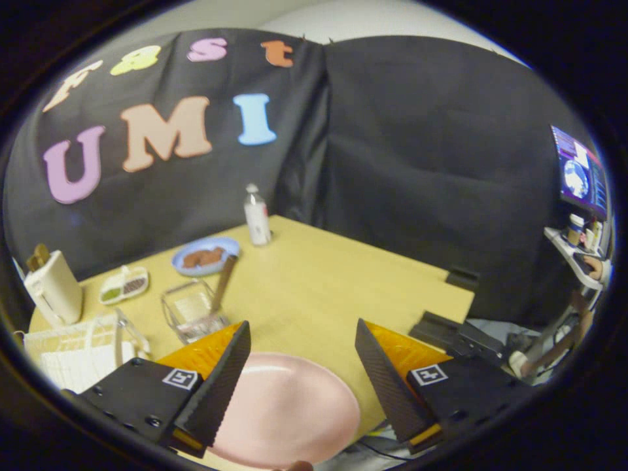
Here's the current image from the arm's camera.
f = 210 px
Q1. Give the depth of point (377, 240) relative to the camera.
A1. 112.4 centimetres.

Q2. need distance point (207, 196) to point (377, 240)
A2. 87.8 centimetres.

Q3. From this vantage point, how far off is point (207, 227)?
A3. 84.1 centimetres.

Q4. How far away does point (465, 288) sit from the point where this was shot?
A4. 35.4 centimetres.

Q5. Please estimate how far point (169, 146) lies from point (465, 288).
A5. 106.4 centimetres.

